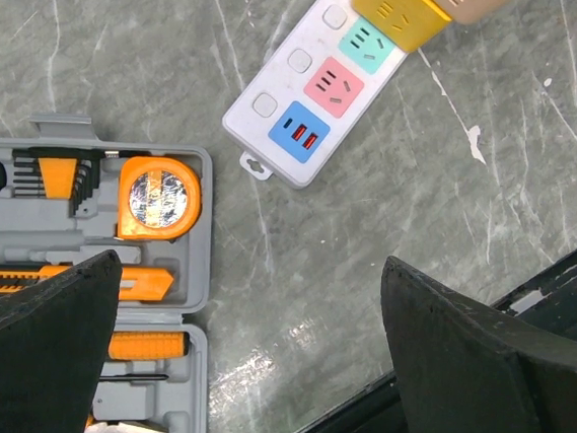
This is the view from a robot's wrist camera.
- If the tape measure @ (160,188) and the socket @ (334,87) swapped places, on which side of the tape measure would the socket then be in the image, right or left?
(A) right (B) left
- (B)
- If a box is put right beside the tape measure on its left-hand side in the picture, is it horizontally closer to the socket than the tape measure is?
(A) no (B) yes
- (A)
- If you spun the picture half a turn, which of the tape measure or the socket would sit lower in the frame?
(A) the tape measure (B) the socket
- (B)
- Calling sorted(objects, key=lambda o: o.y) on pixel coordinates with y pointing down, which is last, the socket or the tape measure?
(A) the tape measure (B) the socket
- (A)
